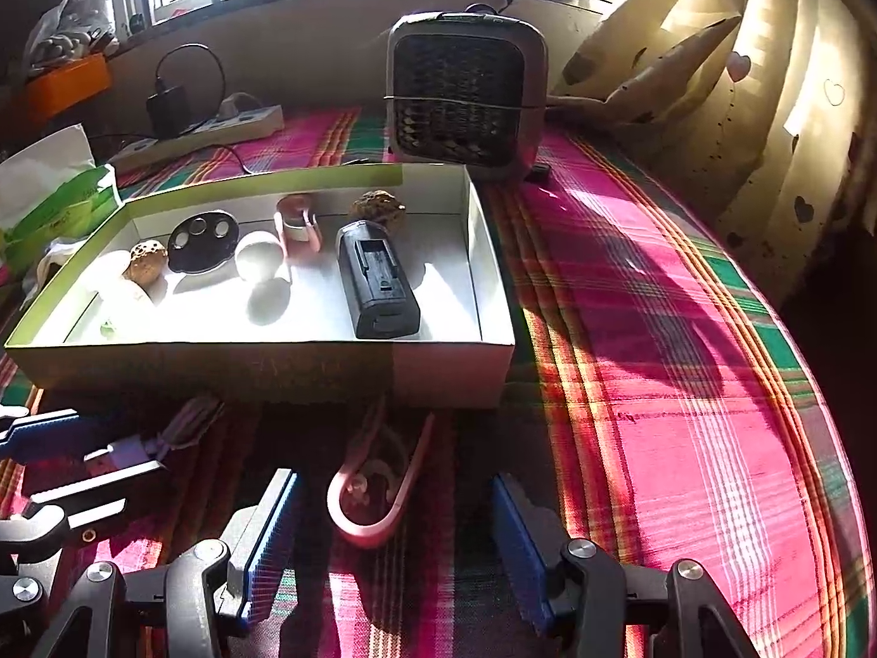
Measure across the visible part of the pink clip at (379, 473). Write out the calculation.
Actual span: about 2.3 cm
Edge pixels: (344, 460), (412, 486)
Span in pixels = sqrt((412 - 344)^2 + (486 - 460)^2) = 73 px
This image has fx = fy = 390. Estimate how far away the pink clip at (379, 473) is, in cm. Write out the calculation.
Depth = focal length * actual span / span in pixels = 390 * 2.3 / 73 = 12.3 cm
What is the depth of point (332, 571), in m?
0.109
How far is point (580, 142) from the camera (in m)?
0.371
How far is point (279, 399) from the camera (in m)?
0.143
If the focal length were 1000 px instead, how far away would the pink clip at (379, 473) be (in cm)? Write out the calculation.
Depth = focal length * actual span / span in pixels = 1000 * 2.3 / 73 = 31.5 cm
